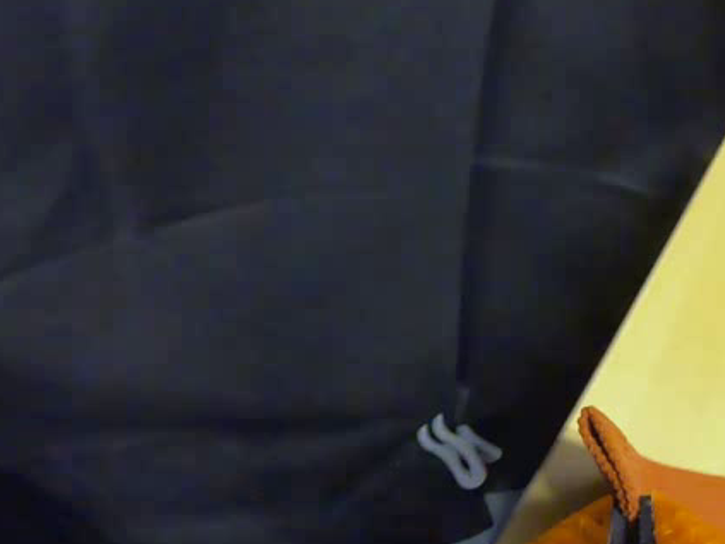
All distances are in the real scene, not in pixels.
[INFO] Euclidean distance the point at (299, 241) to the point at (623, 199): 288 mm
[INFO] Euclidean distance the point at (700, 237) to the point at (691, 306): 52 mm
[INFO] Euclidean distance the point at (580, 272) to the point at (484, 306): 109 mm
